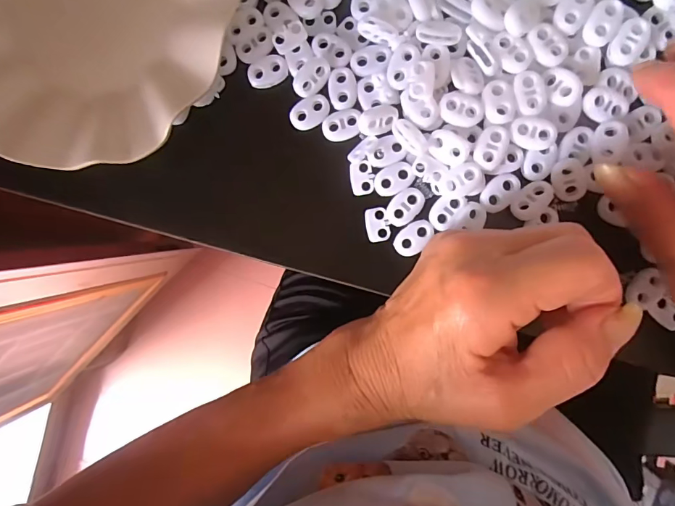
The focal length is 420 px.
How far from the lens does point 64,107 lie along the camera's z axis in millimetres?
238

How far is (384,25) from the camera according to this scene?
0.214 m

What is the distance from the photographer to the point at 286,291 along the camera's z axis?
0.468 meters

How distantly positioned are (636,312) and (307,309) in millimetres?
310

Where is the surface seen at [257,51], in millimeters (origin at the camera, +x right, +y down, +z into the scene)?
(-44, -111, 228)

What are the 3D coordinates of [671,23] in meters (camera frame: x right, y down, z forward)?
(0.164, -0.113, 0.208)

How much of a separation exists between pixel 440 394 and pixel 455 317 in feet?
0.119

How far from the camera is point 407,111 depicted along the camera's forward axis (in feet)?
0.712

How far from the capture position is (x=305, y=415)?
203mm

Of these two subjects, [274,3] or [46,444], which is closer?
[274,3]

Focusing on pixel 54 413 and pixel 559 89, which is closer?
pixel 559 89

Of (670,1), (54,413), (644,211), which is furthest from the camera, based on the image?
(54,413)

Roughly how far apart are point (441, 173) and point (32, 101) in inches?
9.34

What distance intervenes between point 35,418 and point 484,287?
185.4 centimetres

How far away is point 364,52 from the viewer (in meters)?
0.223

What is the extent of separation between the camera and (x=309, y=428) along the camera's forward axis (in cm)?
20.0

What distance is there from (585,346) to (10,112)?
30.6 centimetres

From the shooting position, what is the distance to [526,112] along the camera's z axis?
211mm

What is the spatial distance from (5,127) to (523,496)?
0.362 metres

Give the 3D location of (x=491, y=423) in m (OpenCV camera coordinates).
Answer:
(0.058, 0.064, 0.157)

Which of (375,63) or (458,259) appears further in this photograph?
(375,63)

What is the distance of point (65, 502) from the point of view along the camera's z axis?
0.745 feet

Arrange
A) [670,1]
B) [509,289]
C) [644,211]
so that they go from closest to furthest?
[509,289]
[644,211]
[670,1]
